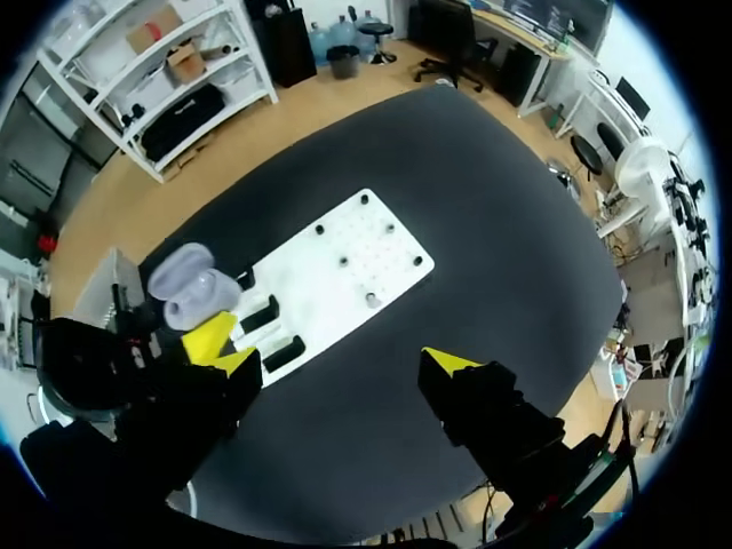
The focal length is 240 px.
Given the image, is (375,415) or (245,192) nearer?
(375,415)

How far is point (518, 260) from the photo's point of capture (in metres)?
0.313

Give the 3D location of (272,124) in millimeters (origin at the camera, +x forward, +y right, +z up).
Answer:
(1473, -562, 1038)

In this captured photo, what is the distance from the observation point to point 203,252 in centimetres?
12.3

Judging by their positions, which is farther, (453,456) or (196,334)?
(453,456)

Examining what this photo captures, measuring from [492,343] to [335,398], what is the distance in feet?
0.746

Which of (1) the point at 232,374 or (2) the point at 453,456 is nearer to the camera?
(1) the point at 232,374

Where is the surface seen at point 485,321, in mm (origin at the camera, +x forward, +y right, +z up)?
(295, 188, -77)

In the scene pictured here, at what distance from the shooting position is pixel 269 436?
27.3 centimetres

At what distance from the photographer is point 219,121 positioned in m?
1.412

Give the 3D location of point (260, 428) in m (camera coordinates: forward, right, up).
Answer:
(0.277, -0.131, -0.234)

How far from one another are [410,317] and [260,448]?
297 millimetres

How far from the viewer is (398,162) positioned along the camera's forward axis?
14.93 inches

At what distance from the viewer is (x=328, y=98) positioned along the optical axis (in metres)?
1.499

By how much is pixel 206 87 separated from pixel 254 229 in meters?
1.923

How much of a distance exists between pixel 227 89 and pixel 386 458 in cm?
204.3

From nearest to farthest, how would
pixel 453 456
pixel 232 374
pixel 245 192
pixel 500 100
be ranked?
pixel 232 374, pixel 453 456, pixel 245 192, pixel 500 100

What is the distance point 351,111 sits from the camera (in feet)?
4.690

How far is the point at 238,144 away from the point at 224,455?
178.6 cm

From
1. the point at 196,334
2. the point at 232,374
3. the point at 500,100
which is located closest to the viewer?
the point at 232,374

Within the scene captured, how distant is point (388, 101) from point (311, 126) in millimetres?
1198

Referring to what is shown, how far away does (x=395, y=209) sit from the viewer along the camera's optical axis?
0.354 m

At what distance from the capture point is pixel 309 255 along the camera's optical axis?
339 millimetres
